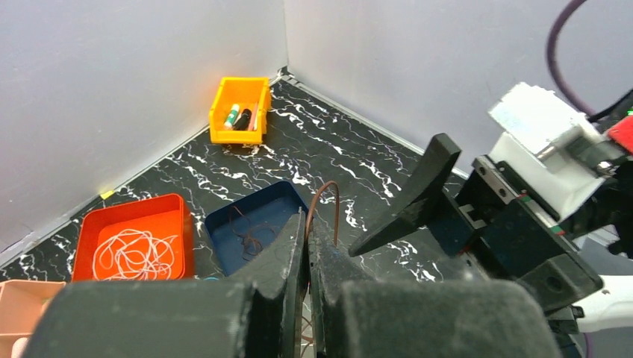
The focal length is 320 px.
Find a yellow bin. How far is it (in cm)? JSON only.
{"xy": [245, 91], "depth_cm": 83.5}
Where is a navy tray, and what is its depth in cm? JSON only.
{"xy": [269, 206], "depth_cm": 67.1}
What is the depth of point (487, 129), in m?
0.647
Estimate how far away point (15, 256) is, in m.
0.621
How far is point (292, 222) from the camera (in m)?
0.129
